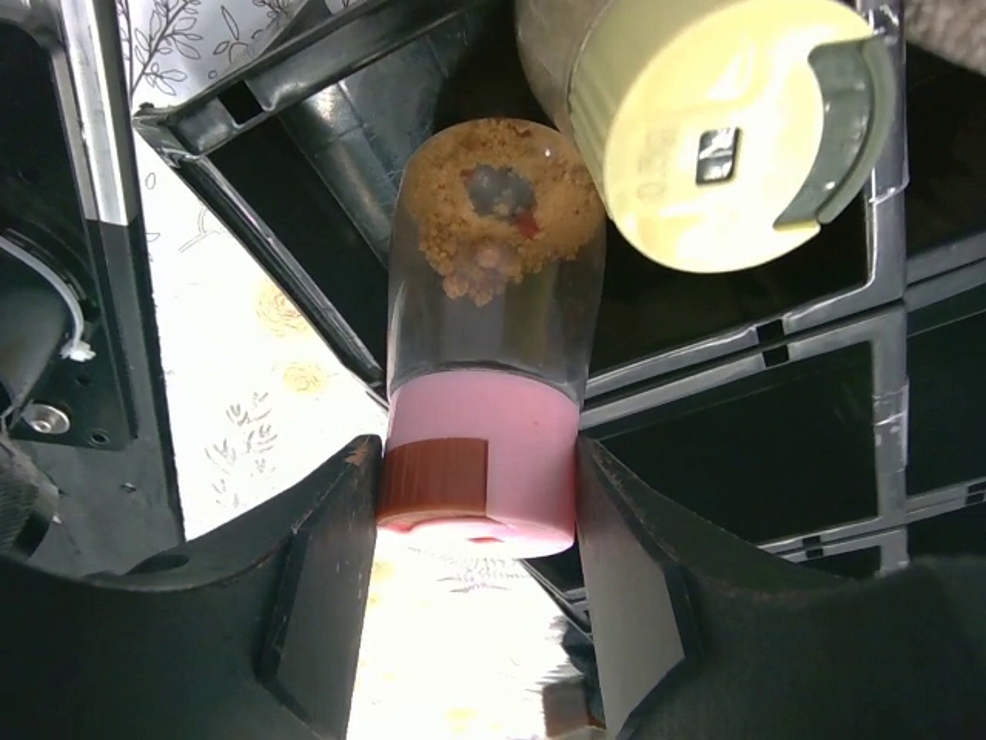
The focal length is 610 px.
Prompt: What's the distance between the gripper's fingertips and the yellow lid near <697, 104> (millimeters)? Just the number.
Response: 90

